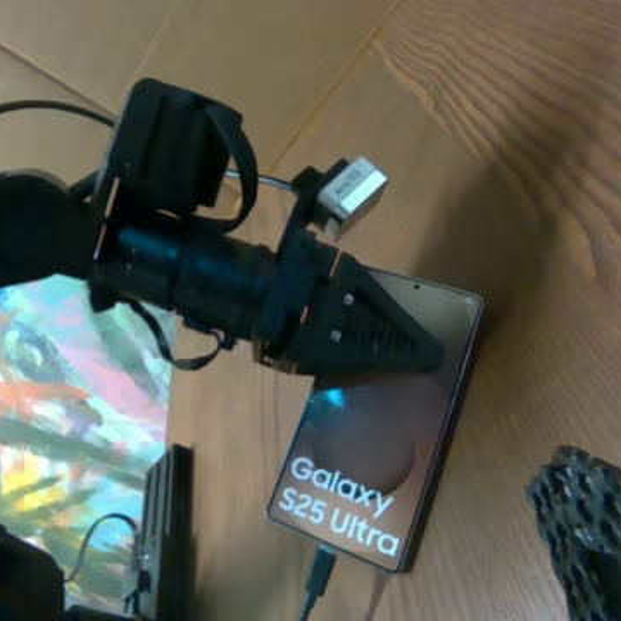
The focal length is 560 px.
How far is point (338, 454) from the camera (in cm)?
32.0
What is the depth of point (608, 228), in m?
0.280
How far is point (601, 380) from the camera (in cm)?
24.8
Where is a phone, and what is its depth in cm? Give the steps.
Location: (357, 482)
Edge pixels: (312, 395), (448, 438)
Size in the image = sqrt((448 - 312)^2 + (438 - 395)^2) = 143 px
Physical size: about 7.9 cm
Depth = focal length * physical size / size in the image = 560 * 7.9 / 143 = 30.9 cm
